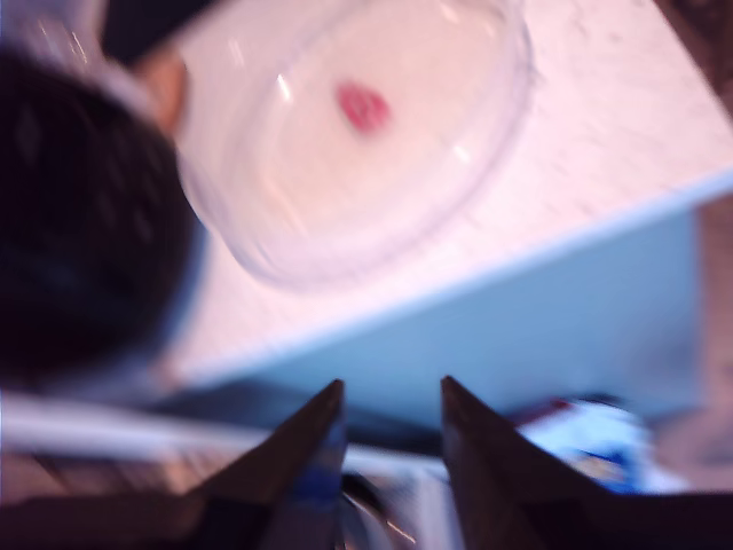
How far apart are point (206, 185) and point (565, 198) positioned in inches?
14.00

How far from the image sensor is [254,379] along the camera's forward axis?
15.95 inches

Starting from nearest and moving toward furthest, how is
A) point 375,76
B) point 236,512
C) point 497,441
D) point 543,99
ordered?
1. point 236,512
2. point 497,441
3. point 543,99
4. point 375,76

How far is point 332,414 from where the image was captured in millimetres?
116

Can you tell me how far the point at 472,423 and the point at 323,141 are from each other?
14.22 inches

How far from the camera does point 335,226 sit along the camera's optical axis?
0.386 meters

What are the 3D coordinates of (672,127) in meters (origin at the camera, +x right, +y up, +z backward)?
(0.148, 0.080, -0.263)

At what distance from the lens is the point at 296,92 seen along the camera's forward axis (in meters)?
0.476

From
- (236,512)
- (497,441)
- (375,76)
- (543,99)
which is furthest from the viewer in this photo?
(375,76)

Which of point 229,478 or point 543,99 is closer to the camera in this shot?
point 229,478

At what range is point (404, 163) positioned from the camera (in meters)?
0.366

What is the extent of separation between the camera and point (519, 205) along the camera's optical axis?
11.85 inches

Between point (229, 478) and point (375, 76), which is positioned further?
point (375, 76)

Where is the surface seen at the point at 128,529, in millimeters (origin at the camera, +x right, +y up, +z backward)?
(-26, -25, -54)

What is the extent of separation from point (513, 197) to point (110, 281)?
27.7 centimetres

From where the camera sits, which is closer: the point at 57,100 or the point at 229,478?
the point at 229,478

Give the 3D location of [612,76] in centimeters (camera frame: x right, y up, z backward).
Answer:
(13.0, 11.8, -29.3)

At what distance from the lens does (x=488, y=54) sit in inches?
13.90

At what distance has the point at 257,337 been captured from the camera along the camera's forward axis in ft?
1.295

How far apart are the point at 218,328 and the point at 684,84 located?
0.357 meters

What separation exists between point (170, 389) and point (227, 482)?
385 mm

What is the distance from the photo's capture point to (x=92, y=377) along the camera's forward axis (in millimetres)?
379

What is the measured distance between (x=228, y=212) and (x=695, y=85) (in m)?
0.365
